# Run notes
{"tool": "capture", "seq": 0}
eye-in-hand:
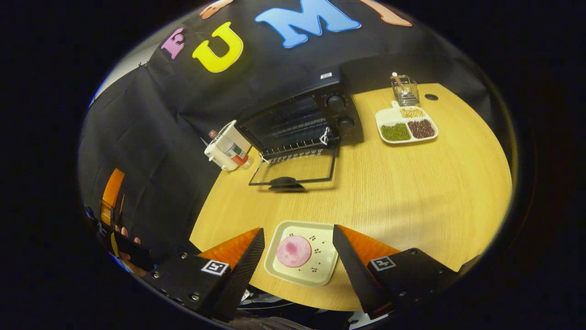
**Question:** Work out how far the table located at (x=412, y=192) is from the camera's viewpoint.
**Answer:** 20.4 centimeters

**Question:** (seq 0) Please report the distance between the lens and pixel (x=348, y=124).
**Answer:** 29.6 centimeters

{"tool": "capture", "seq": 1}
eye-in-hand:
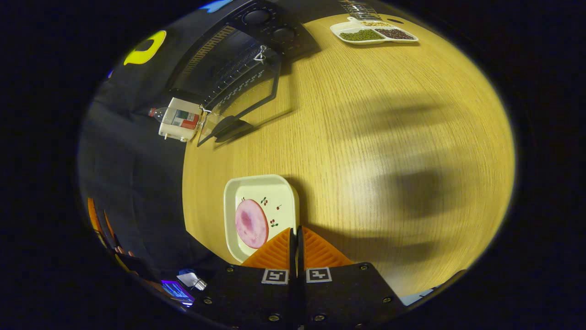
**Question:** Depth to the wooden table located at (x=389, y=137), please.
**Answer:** 12.0 centimeters

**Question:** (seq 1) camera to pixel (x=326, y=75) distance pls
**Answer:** 17.2 centimeters

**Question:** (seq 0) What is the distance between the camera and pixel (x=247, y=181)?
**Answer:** 50.5 centimeters

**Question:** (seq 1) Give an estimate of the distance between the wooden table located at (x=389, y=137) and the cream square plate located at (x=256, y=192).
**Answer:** 18.0 centimeters

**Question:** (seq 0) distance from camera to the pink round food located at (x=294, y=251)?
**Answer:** 24.2 centimeters

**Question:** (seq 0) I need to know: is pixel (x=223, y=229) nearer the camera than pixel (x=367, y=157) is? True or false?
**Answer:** False

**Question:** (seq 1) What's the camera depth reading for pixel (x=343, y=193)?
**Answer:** 14.1 centimeters

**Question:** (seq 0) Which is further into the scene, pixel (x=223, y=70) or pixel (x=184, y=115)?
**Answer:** Pixel (x=184, y=115)

